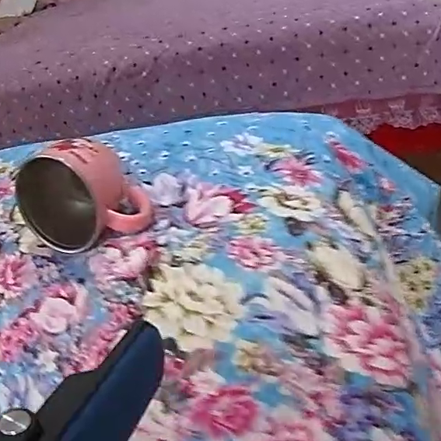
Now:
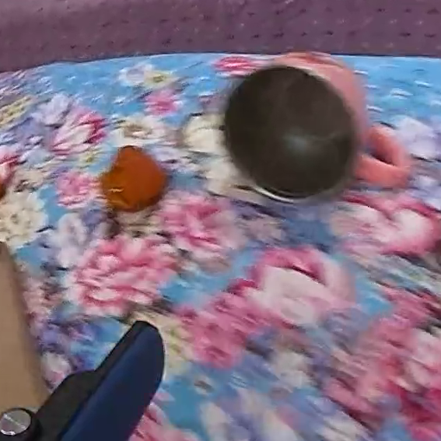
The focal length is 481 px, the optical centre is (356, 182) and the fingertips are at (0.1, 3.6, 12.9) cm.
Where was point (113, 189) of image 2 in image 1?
out of view
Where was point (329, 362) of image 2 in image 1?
[68, 354]
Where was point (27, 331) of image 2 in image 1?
out of view
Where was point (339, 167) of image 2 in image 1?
[92, 224]
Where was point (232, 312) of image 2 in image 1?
[20, 328]
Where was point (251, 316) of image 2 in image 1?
[30, 330]
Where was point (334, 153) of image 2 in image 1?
[87, 215]
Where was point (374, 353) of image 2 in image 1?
[93, 346]
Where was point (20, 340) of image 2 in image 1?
out of view
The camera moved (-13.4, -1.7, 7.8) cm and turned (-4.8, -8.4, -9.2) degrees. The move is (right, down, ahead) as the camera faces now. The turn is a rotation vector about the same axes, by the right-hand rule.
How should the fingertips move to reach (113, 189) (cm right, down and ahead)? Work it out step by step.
Same point in image 1: out of view, so can't triangulate
Estimated depth ~ 24.7 cm
Right of the camera ~ -13.8 cm
Down from the camera ~ 0.4 cm
Offset = (right, down, depth) - fingertips = (-13.8, 0.4, 24.7) - (0.1, 3.6, 12.9) = (-13.9, -3.2, 11.8) cm
Between the fingers? no
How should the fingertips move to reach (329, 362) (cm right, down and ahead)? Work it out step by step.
Same point in image 1: (68, 354)
Lens distortion: too large to triangulate
Estimated depth ~ 18.1 cm
Right of the camera ~ -1.1 cm
Down from the camera ~ 7.2 cm
Offset = (right, down, depth) - fingertips = (-1.1, 7.2, 18.1) - (0.1, 3.6, 12.9) = (-1.2, 3.6, 5.2) cm
Between the fingers? no
